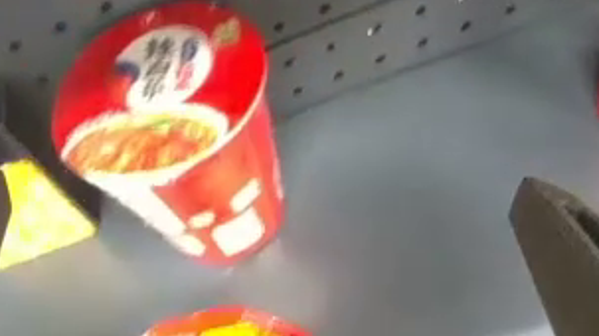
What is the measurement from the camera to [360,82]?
39.5cm

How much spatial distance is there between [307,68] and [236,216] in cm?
10.8

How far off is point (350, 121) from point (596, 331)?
289mm

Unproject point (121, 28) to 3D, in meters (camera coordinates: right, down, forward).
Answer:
(-0.086, -0.067, 0.312)

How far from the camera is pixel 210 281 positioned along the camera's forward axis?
13.46 inches

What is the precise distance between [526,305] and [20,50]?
0.886ft

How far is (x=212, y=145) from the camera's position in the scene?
257mm

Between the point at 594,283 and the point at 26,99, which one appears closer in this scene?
the point at 594,283

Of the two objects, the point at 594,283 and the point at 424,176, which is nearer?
the point at 594,283

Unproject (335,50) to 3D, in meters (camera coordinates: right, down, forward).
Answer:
(0.018, -0.064, 0.371)

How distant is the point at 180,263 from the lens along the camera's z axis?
353 mm

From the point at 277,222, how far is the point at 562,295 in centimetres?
24.5

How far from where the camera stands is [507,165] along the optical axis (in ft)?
1.142

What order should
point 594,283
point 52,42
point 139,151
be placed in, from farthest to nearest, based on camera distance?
point 52,42
point 139,151
point 594,283

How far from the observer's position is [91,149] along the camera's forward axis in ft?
0.885

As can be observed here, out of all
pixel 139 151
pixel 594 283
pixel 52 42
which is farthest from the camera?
pixel 52 42

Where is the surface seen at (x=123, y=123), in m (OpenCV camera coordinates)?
(-0.076, -0.019, 0.276)

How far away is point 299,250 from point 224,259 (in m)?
0.040

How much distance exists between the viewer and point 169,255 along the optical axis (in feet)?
1.172

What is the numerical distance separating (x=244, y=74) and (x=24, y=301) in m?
0.200

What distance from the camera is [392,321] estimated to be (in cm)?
31.1

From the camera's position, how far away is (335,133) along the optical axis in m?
0.382
